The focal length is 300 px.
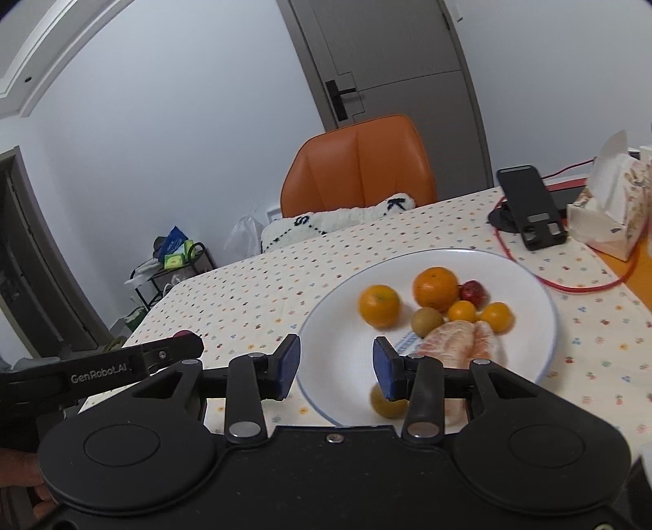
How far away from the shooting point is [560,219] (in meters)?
0.296

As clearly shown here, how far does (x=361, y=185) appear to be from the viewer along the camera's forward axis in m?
0.832

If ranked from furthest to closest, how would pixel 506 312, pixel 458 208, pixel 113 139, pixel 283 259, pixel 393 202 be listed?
pixel 113 139
pixel 393 202
pixel 283 259
pixel 458 208
pixel 506 312

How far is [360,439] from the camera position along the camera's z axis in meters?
0.055

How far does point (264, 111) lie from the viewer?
1513 mm

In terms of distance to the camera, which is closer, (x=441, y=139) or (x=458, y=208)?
(x=458, y=208)

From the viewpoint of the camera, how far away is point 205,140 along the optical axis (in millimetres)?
1593

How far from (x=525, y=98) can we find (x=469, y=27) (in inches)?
20.99

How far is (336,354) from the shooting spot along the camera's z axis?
0.837 feet

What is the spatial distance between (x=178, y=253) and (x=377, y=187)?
59.47 inches

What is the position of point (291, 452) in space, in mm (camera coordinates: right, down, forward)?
(-9, 36, 51)

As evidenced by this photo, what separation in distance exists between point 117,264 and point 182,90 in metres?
1.486

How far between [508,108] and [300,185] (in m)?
1.057

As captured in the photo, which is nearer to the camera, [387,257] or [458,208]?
[387,257]

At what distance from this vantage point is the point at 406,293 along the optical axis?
0.961 feet

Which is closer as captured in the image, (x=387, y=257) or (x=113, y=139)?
(x=387, y=257)

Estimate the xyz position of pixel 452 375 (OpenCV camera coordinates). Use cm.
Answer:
(3.8, 3.5, 9.0)

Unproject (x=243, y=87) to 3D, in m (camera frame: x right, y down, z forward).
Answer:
(-0.523, -1.027, 1.440)

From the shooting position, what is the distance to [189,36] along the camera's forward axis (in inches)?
49.32

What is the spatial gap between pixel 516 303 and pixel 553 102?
3.377 ft

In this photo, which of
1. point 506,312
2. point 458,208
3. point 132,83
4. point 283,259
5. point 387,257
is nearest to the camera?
point 506,312

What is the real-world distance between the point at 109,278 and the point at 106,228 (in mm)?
485

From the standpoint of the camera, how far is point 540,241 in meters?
0.293
